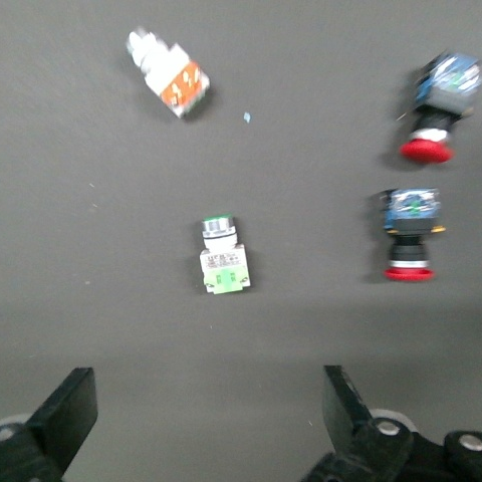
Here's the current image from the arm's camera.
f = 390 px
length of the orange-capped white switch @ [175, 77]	71 millimetres
